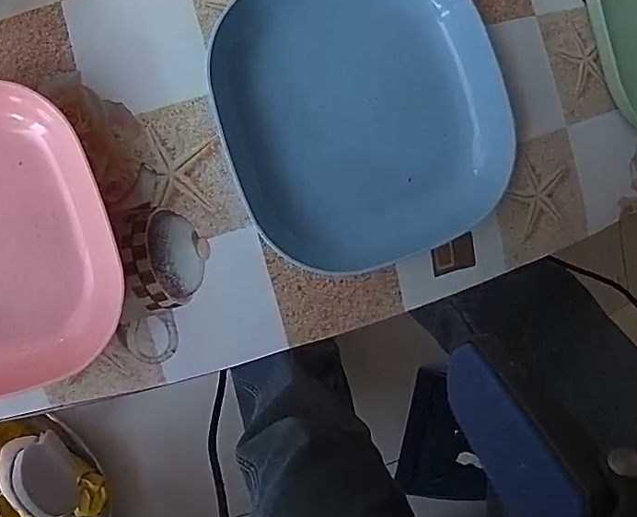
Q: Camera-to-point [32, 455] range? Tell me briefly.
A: Roughly 23.7 inches.
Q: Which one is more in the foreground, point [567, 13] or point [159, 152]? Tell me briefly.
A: Point [159, 152] is in front.
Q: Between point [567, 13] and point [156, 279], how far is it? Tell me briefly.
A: My estimate is 10.2 inches.
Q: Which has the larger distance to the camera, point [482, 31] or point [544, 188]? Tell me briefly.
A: Looks like point [544, 188].
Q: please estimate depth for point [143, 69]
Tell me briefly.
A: Estimated at 9.0 inches.
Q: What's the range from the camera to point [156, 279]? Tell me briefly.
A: 9.7 inches.
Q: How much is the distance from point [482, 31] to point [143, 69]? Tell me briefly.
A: Looks like 6.2 inches.
